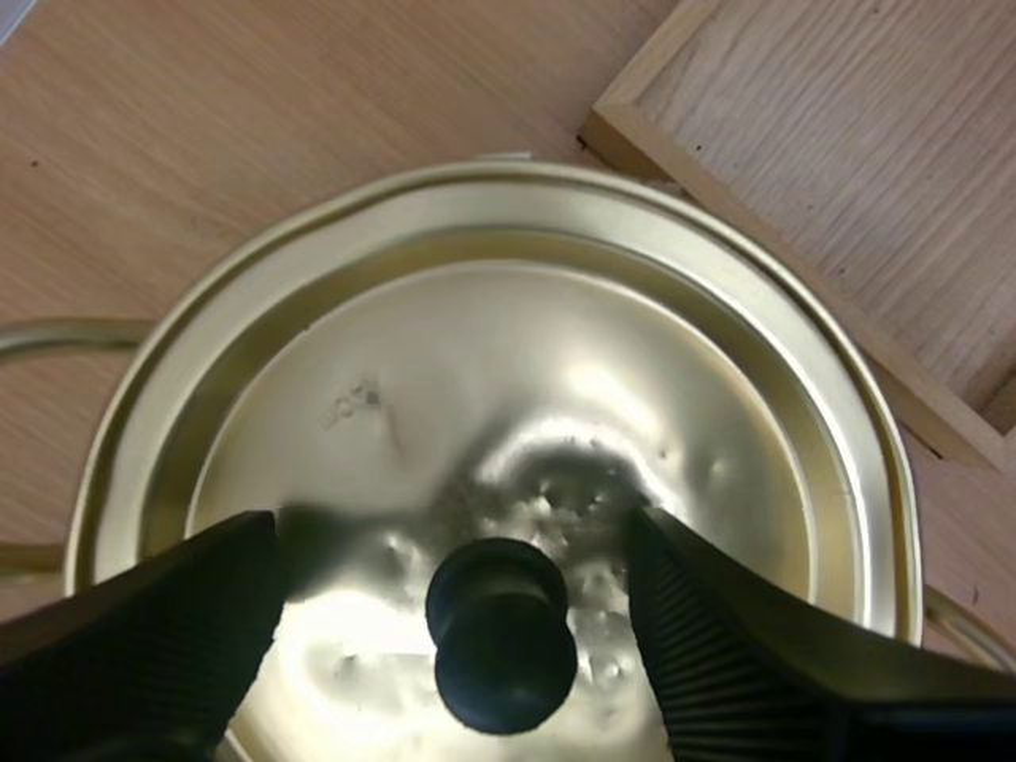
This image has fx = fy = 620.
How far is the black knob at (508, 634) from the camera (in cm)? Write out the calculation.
Physical size ≈ 2.1 cm
Endpoints: (435, 646), (567, 626)
Apparent size = sqrt((567 - 435)^2 + (646 - 626)^2) = 134 px
Depth = focal length * physical size / apparent size = 620 * 2.1 / 134 = 9.7 cm
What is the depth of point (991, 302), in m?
0.19
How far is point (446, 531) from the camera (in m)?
0.12
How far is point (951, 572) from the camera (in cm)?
20.6
